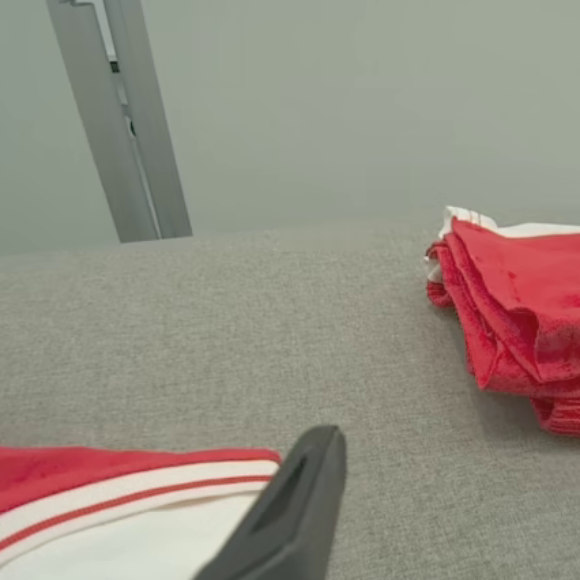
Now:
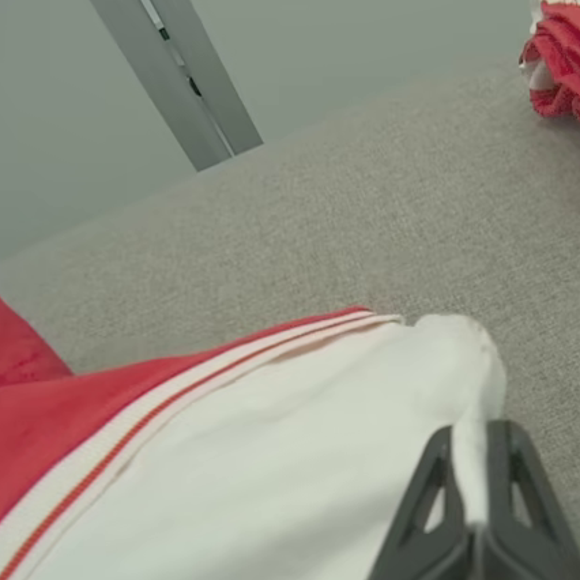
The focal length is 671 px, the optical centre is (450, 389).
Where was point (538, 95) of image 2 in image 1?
[432, 286]
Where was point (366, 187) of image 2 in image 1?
[270, 318]
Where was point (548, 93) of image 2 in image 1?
[440, 286]
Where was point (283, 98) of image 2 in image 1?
[219, 187]
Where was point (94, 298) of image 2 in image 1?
out of view
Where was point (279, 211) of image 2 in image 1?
[187, 317]
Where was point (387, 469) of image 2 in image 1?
out of view
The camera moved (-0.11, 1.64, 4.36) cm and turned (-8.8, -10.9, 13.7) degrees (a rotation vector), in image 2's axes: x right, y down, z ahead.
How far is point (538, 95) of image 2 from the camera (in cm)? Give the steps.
Same point in image 1: (432, 286)
Lens distortion: small
Without the rotation = (432, 286) rotated by (8.8, 10.9, -13.7) degrees = (523, 168)
Shift in y = 168 - 95 = 73 px
Pixels from centre = 168 - 389 = -221 px
Depth = (focal length * move down - pixels from centre * move ahead) / shift = (671 * 1.64 - (-221) * 4.36) / 73 = (1100.44 - (-963.56)) / 73 = 2064 / 73 = 28.3 cm
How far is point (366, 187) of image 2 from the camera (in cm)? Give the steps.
Same point in image 1: (270, 318)
Lens distortion: small
Without the rotation = (270, 318) rotated by (8.8, 10.9, -13.7) degrees = (375, 246)
Shift in y = 246 - 187 = 59 px
Pixels from centre = 246 - 389 = -143 px
Depth = (focal length * move down - pixels from centre * move ahead) / shift = (671 * 1.64 - (-143) * 4.36) / 59 = (1100.44 - (-623.48)) / 59 = 1723.92 / 59 = 29.2 cm
